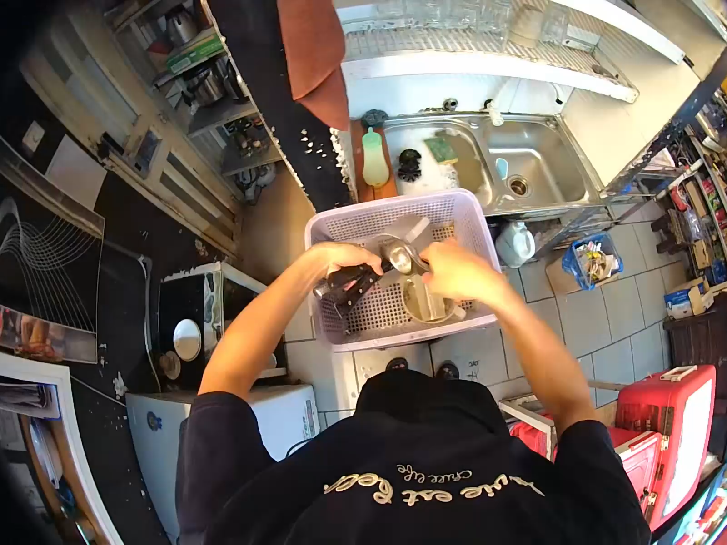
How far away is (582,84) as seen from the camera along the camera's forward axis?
0.39m

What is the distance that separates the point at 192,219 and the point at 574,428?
189.6 cm

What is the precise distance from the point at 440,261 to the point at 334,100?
0.27m

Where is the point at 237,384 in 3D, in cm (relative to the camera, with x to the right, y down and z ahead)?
(-15.8, 13.6, 30.0)

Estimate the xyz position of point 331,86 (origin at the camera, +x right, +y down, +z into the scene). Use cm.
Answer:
(-5.0, -25.6, 32.1)

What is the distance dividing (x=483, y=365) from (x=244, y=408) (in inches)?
55.66

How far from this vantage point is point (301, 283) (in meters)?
0.42

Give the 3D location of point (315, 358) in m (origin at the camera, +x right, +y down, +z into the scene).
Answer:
(-0.277, 0.479, 1.497)

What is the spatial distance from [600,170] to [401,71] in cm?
102.5

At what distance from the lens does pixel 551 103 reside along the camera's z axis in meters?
0.77

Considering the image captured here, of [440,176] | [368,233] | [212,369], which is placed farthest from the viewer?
[440,176]

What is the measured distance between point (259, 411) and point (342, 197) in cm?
81.9

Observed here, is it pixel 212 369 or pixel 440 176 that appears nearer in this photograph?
pixel 212 369

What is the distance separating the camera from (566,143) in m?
0.78

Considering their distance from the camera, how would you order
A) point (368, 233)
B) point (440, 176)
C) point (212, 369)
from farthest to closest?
1. point (440, 176)
2. point (368, 233)
3. point (212, 369)

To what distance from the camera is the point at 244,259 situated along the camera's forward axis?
2073mm

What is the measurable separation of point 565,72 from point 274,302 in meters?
0.76

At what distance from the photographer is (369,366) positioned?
1.54 metres

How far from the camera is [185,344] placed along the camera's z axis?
37.41 inches

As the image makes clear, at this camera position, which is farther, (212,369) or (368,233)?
(368,233)

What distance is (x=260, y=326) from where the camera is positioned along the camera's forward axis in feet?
1.14

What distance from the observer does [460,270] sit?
0.32 meters
